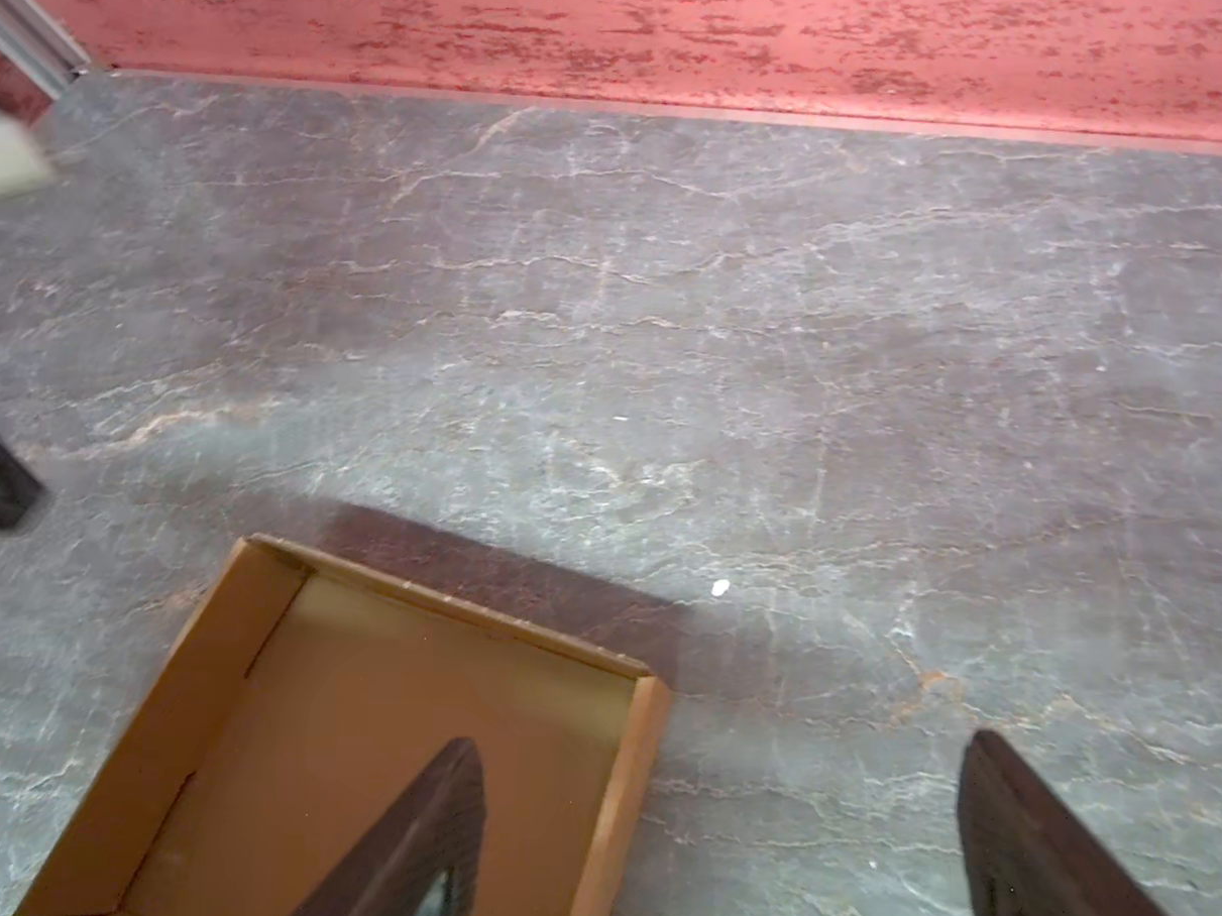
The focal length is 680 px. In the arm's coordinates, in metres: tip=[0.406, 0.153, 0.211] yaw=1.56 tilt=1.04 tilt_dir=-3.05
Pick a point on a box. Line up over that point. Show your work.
Box: at (383, 745)
Spot straight below the gripper: (793, 822)
Gap right in the picture: about -0.174 m
Gap up in the picture: about 0.029 m
Picture right, in the arm's axes = (cos(yaw), sin(yaw)) = (cos(1.56), sin(1.56)) = (0.011, 1.000)
Picture up, in the arm's axes = (-sin(yaw), cos(yaw)) = (-1.000, 0.011)
Move = gap right * picture right + gap up * picture up = -0.174 * (0.011, 1.000) + 0.029 * (-1.000, 0.011) = (-0.031, -0.174) m
New position = tip + move = (0.406, 0.153) + (-0.031, -0.174) = (0.375, -0.021) m
Distance to move = sqrt((-0.031)^2 + (-0.174)^2) = 0.177 m
Lined up before moving (within 0.02 m)? 0.177 >= 0.02, so no
